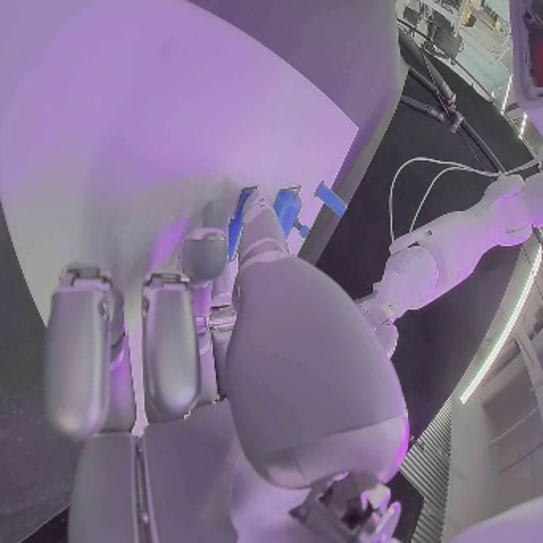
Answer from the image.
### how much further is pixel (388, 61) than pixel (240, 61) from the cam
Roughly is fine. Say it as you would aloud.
one hundred sixty-six millimetres

